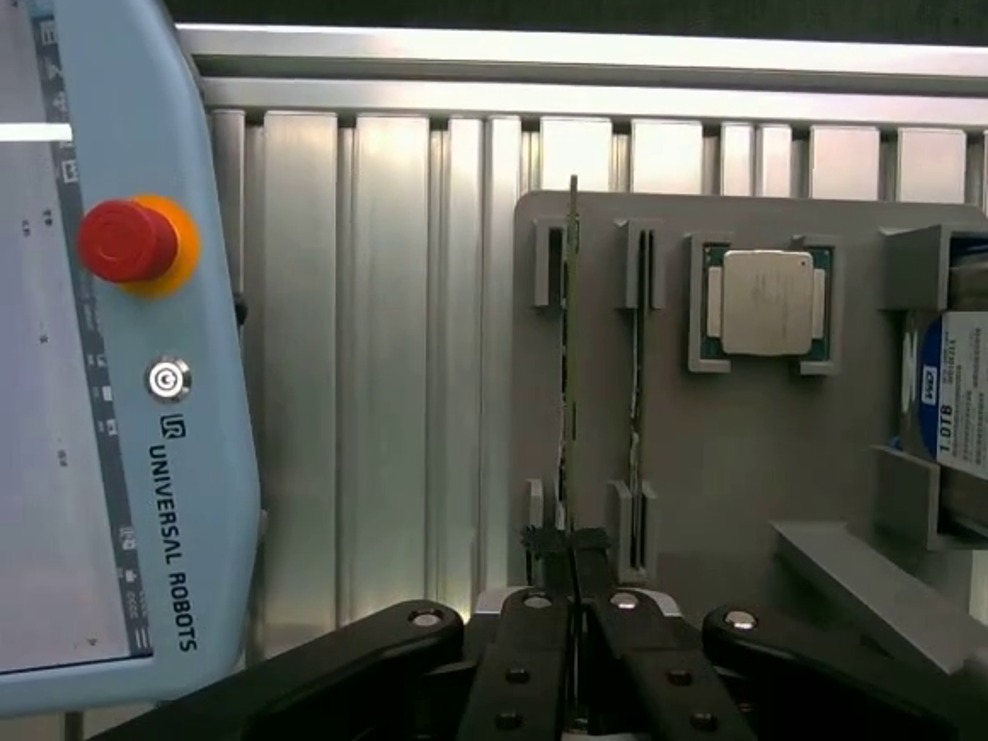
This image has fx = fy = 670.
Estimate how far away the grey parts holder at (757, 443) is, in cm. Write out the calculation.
Actual size ≈ 17.0 cm
Edge pixels: (770, 589), (782, 200)
Apparent size = √((782 − 770)² + (589 − 200)²) = 389 px
Distance = focal length × actual size / apparent size = 670 × 17.0 / 389 = 29.3 cm
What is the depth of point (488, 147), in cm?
29.3
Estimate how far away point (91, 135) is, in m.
0.245
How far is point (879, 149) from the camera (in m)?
0.302
